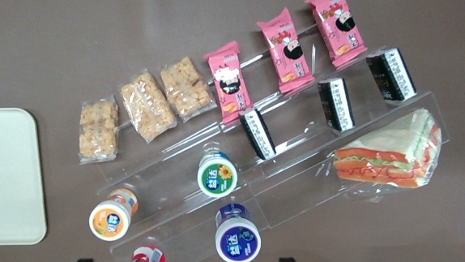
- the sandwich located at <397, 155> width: 12.3 centimetres
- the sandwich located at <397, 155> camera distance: 35.1 centimetres
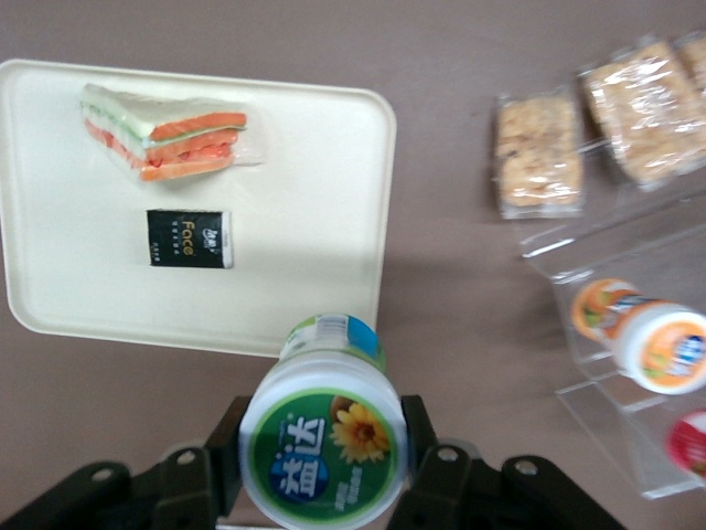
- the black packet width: 5.2 centimetres
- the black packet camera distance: 39.5 centimetres
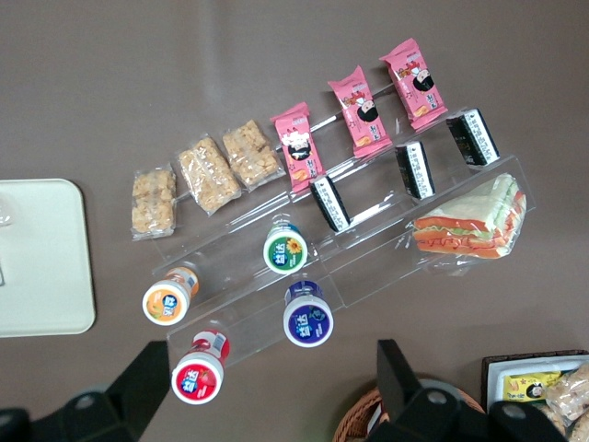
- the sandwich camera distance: 37.1 centimetres
